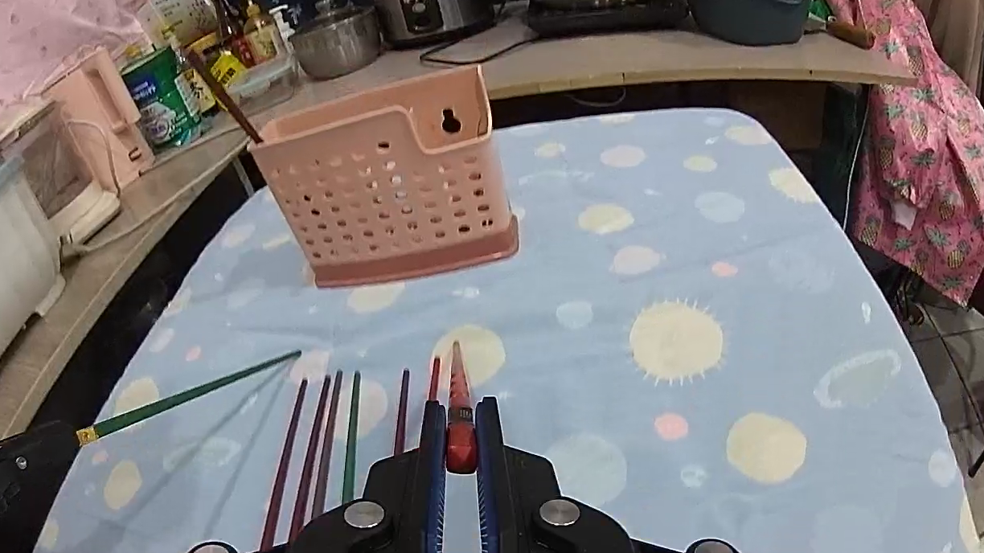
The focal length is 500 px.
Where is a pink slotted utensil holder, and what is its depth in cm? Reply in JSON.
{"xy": [385, 183], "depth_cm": 36.2}
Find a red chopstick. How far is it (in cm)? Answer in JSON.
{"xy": [287, 452], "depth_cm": 31.0}
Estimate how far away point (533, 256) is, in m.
0.39
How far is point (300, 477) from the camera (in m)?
0.29
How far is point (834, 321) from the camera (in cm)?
26.6
